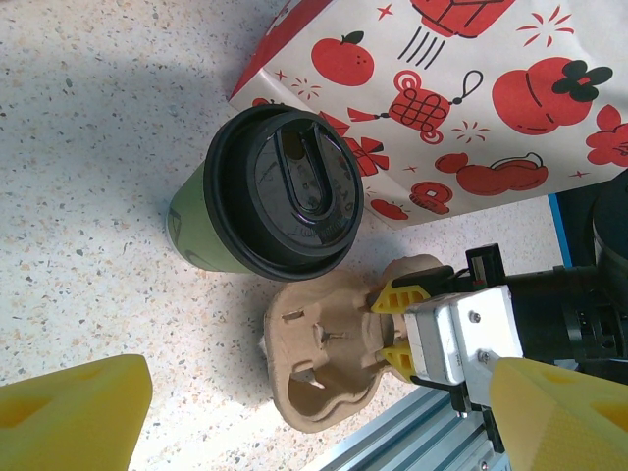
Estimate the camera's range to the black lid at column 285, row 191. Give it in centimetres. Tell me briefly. It's 17.2 cm away.
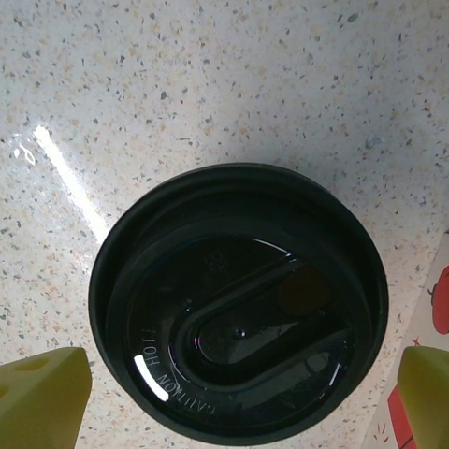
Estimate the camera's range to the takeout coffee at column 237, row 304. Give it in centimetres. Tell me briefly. It's 9.7 cm away.
